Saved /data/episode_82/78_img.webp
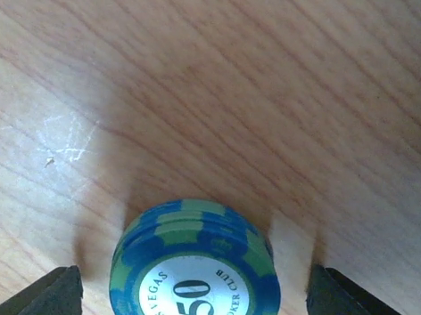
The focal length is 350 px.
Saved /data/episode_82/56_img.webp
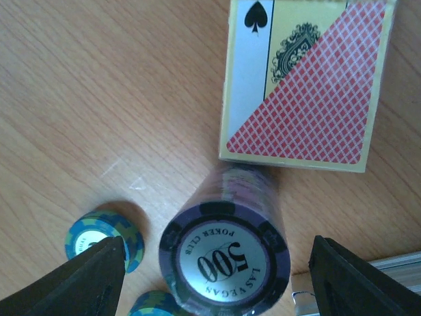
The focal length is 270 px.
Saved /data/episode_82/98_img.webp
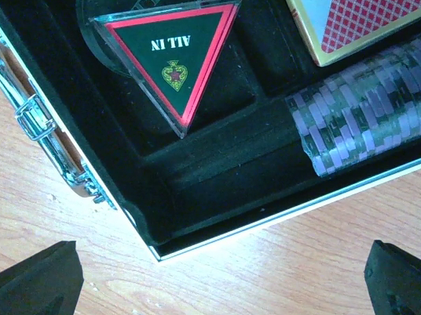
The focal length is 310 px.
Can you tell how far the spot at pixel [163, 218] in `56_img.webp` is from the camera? Approximately 6.2 inches.
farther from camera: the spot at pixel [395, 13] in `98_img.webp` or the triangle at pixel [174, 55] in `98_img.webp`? The triangle at pixel [174, 55] in `98_img.webp` is further away.
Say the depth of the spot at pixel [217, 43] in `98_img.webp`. Close to 5.5 inches.
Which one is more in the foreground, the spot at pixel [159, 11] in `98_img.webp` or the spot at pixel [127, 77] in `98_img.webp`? The closer one is the spot at pixel [159, 11] in `98_img.webp`.
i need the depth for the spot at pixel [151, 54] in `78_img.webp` It's about 3.0 inches away.
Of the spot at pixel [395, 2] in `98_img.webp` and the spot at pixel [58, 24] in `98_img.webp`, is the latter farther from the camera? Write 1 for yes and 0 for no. 1
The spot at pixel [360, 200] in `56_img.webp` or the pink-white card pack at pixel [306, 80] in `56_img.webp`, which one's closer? Should be the pink-white card pack at pixel [306, 80] in `56_img.webp`.
